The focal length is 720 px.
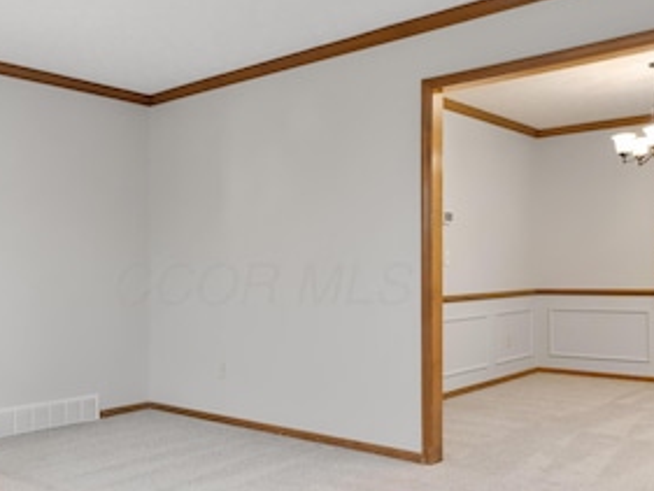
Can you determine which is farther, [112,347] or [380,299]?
[112,347]

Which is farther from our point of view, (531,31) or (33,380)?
(33,380)

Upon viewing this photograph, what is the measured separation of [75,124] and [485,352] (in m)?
4.27

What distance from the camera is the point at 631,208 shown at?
7659 millimetres

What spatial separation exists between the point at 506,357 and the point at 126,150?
4.24 m

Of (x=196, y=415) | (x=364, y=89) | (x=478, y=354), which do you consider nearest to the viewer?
(x=364, y=89)

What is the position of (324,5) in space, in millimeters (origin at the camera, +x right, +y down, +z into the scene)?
(-28, -1317, 4086)

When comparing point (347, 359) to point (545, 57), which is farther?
point (347, 359)

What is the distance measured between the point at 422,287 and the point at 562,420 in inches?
78.5

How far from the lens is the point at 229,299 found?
17.6ft

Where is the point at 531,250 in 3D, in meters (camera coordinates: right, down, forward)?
(2.20, 0.07, 8.12)

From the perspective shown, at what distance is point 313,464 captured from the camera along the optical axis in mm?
4216

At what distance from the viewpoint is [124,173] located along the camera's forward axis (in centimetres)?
573

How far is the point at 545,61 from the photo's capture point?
12.7ft

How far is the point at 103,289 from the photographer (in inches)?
217

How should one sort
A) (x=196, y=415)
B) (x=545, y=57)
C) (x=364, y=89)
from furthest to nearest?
(x=196, y=415), (x=364, y=89), (x=545, y=57)

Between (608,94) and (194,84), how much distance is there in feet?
11.9

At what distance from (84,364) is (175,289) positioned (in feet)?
2.99

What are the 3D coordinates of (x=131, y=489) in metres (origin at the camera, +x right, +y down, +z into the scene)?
(-1.02, 1.27, 3.61)

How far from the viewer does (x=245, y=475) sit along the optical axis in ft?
12.9

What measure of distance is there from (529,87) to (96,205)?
366cm

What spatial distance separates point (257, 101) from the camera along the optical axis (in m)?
5.22

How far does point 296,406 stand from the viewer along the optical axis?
16.1ft
